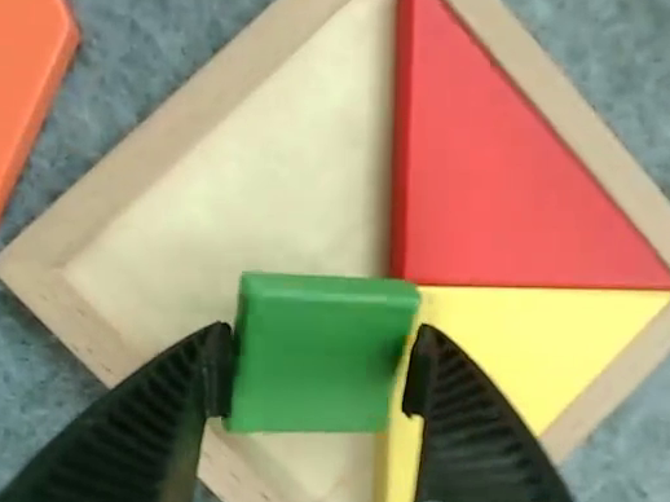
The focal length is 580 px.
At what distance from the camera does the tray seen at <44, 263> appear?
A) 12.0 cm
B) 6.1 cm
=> A) 12.0 cm
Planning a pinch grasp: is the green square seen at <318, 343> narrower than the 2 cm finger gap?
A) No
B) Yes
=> A) No
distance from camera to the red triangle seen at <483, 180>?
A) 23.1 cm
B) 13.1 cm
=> B) 13.1 cm
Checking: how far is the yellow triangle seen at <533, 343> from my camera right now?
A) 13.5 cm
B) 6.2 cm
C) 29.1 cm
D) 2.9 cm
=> A) 13.5 cm
